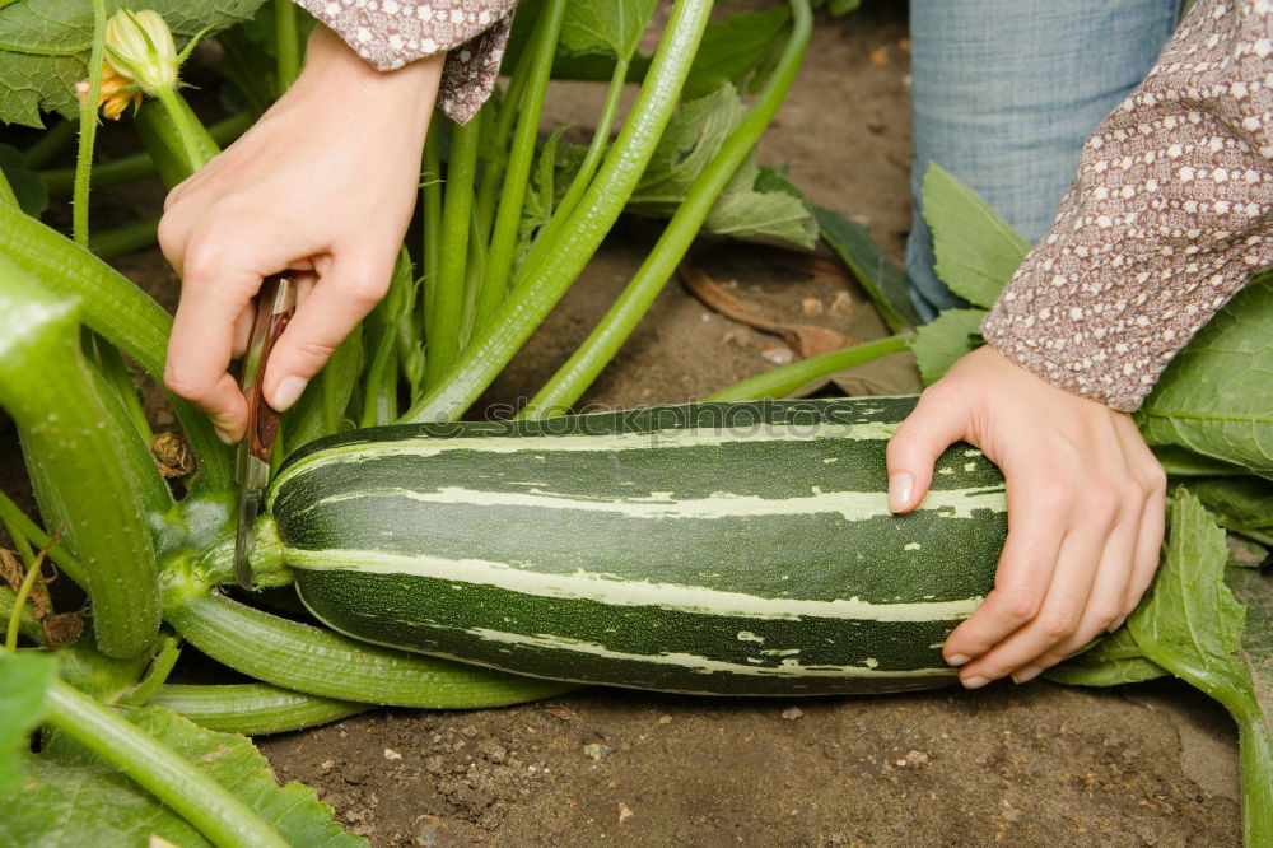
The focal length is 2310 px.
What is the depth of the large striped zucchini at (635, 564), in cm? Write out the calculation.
Edges: (274, 531), (1006, 531)
Real size: about 30.6 cm
Apparent size = 1006 - 274 = 732 px
Depth = focal length * real size / apparent size = 2310 * 30.6 / 732 = 96.6 cm
